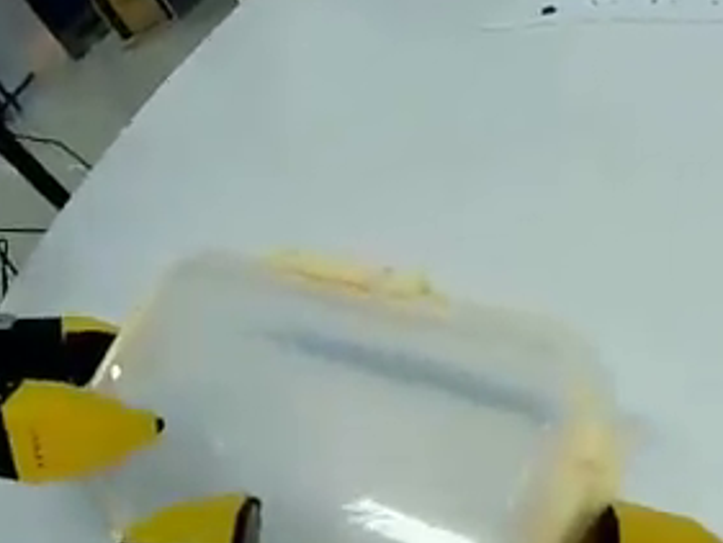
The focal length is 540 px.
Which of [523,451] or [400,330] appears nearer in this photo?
[523,451]

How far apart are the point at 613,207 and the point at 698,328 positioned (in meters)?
0.071

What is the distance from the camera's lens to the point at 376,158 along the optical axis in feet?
1.050

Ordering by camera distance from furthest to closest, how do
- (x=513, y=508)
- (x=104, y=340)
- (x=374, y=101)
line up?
(x=374, y=101) > (x=104, y=340) > (x=513, y=508)

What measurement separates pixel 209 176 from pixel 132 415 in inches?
11.34

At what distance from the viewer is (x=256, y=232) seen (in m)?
0.333

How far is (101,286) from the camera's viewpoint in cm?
39.6

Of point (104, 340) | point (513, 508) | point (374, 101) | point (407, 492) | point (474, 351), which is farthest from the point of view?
point (374, 101)

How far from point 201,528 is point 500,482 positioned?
0.103 metres

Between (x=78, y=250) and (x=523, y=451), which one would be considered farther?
(x=78, y=250)

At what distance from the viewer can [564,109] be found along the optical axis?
26.9cm

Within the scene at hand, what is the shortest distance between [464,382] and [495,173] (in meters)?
0.119

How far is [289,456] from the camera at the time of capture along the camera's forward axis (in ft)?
0.683

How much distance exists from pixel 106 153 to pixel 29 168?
10.83 inches

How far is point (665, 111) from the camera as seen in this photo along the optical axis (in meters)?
0.234

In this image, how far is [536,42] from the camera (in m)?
0.319

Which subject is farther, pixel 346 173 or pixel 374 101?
pixel 374 101

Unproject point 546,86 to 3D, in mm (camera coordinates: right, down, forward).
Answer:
(106, -107, 288)

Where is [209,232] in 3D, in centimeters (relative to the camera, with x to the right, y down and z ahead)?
(-10.4, -2.5, 36.0)

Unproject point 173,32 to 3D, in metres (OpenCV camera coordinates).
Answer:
(-1.466, -1.783, 3.662)

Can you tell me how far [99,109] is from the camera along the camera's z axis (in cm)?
334.2

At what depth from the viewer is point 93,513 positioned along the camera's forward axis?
259 millimetres

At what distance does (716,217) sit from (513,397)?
0.115m
